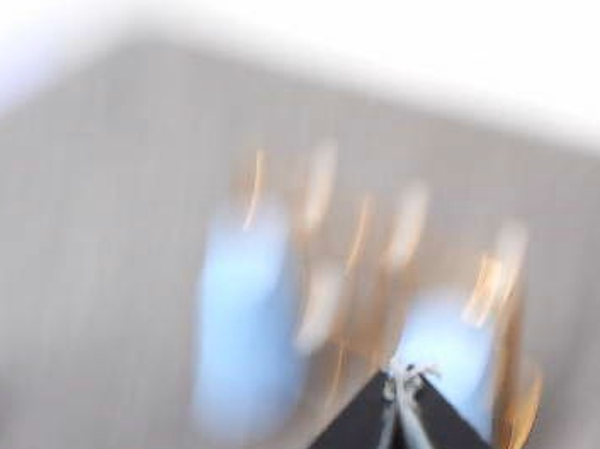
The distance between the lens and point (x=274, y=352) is 54.1cm.
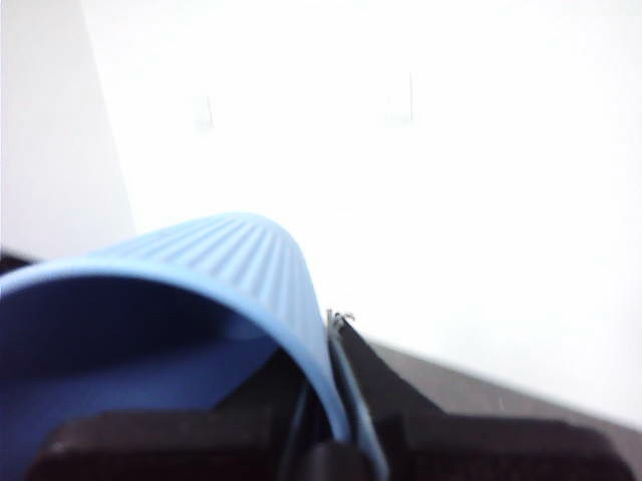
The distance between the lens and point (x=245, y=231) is 18.6cm.
